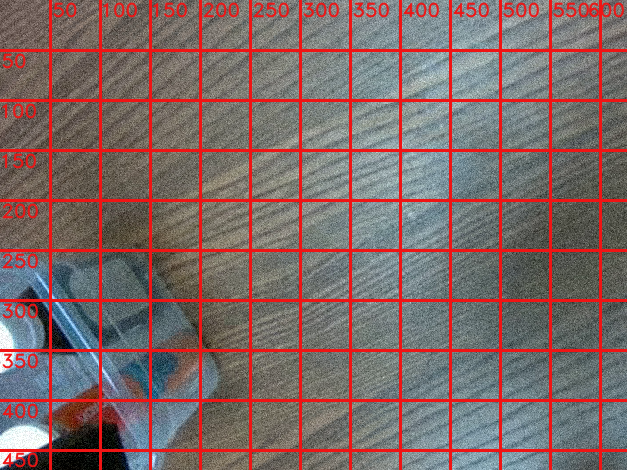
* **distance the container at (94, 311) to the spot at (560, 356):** 26cm
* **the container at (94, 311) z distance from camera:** 32cm
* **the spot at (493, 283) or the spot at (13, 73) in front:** the spot at (493, 283)
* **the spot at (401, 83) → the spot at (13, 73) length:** 25cm
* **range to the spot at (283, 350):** 37cm
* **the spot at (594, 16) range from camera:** 29cm
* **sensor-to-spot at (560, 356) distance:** 32cm
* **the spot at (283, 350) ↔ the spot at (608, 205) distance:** 22cm
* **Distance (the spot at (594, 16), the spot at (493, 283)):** 16cm
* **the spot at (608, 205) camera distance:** 30cm
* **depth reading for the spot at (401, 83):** 32cm
